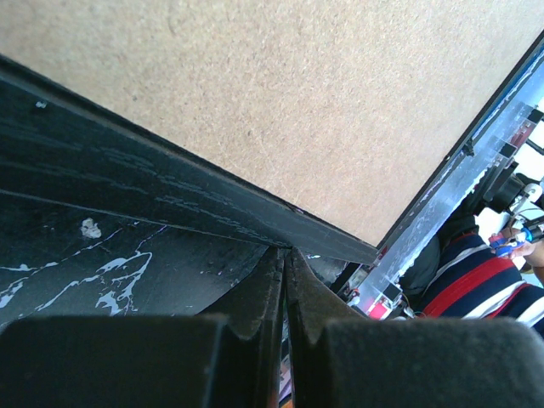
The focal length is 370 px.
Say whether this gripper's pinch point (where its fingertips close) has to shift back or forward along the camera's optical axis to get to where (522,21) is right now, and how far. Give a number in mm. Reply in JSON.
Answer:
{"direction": "forward", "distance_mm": 94}

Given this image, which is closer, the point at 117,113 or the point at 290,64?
the point at 117,113

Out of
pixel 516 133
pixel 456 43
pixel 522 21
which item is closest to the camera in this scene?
pixel 456 43

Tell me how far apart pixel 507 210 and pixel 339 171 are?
115.1 centimetres

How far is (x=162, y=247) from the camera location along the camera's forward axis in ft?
0.363

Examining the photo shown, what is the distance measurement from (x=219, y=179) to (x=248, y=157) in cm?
1.2

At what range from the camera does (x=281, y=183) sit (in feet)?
0.413

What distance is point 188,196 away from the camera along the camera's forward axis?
0.092 metres

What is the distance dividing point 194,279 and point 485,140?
51.1cm

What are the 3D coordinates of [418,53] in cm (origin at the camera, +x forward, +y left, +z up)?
(14.2, -5.8, 6.0)

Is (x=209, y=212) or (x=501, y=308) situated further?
(x=501, y=308)

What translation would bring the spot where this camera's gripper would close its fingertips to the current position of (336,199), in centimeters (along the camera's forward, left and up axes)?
(2.6, -2.6, 2.1)

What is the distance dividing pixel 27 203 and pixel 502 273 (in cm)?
122.8

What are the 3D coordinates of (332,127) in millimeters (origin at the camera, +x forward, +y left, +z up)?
(127, -21, 26)

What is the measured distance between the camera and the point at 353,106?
5.05 inches

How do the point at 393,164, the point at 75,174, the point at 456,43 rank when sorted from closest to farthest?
the point at 75,174
the point at 456,43
the point at 393,164

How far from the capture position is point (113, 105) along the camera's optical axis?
6.5 cm

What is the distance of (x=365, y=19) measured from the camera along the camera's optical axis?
10.4 centimetres

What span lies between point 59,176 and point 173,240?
5.2cm

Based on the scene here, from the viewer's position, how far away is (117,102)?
0.065 meters

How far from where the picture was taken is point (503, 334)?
31 millimetres

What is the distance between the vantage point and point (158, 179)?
81 mm

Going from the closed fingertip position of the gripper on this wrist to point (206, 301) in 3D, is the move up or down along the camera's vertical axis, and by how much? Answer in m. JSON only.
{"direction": "down", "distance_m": 0.021}

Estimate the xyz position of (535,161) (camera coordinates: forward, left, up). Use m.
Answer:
(2.004, -1.497, 0.244)

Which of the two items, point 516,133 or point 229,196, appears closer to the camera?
point 229,196

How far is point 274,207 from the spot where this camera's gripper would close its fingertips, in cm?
2.9

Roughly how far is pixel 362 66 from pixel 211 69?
62 mm
